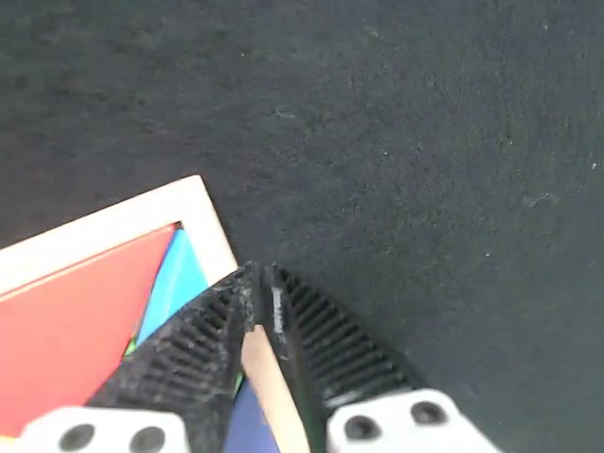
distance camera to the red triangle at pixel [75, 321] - 12.2 cm
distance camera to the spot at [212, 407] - 8.4 cm
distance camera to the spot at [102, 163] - 12.4 cm
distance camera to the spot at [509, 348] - 18.2 cm
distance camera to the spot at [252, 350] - 14.0 cm
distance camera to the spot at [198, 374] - 9.0 cm
